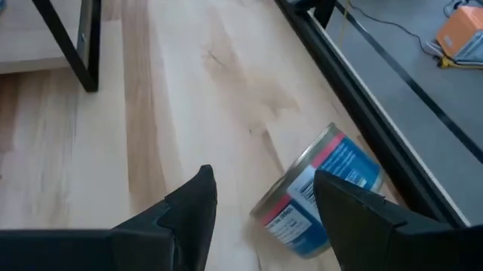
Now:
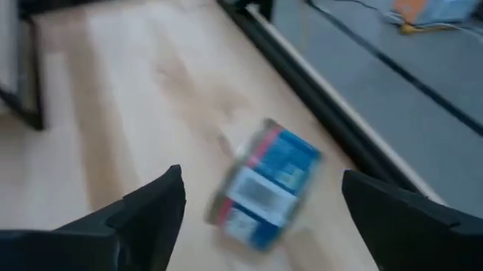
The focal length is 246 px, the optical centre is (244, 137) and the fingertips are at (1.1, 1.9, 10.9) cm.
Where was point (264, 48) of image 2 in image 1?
[317, 53]
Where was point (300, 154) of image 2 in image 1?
[361, 163]
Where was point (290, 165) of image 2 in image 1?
[352, 172]
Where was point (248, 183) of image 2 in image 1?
[311, 182]
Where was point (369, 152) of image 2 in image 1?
[415, 175]
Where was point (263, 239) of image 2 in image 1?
[311, 243]
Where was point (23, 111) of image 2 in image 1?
[81, 70]
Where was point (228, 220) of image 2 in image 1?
[278, 217]
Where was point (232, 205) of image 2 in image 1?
[288, 202]
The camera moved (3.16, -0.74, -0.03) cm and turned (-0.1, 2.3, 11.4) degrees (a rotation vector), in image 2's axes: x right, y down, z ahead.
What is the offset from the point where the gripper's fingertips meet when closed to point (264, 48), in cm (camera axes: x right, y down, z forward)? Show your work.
Same point in image 1: (317, 53)
Lens distortion: small
With the camera's turn undone = (317, 53) rotated by (0.1, -2.3, -11.4) degrees = (289, 42)
Parallax in x = 289 − 264 = 25 px
Pixels from centre = 289 − 244 = 45 px
Depth = (focal length × move right − pixels from centre × move ahead) ÷ parallax = (246 × 3.16 − 45 × (-0.03)) ÷ 25 = (777.36 − (-1.35)) ÷ 25 = 778.71 ÷ 25 = 31.1 cm
Right of the camera ≈ 2.5 cm
Down from the camera ≈ -11.4 cm
Offset = (right, down, depth) − fingertips = (2.5, -11.4, 31.1) − (1.1, 1.9, 10.9) = (1.4, -13.3, 20.2) cm
Would closing now pinch that exact spot? no
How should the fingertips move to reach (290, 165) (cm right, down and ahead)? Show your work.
Same point in image 1: (352, 172)
Lens distortion: small
With the camera's turn undone = (352, 172) rotated by (0.1, -2.3, -11.4) degrees = (345, 150)
Parallax in x = 345 − 290 = 55 px
Pixels from centre = 345 − 244 = 101 px
Depth = (focal length × move right − pixels from centre × move ahead) ÷ parallax = (246 × 3.16 − 101 × (-0.03)) ÷ 55 = (777.36 − (-3.03)) ÷ 55 = 780.39 ÷ 55 = 14.2 cm
Right of the camera = (x − centre x) × depth ÷ focal length = (290 − 244) × 14.2 ÷ 246 = 2.7 cm
Down from the camera = (y − centre y) × depth ÷ focal length = (165 − 137) × 14.2 ÷ 246 = 1.6 cm
Offset = (right, down, depth) − fingertips = (2.7, 1.6, 14.2) − (1.1, 1.9, 10.9) = (1.6, -0.3, 3.3) cm
Would closing now pinch that exact spot? no
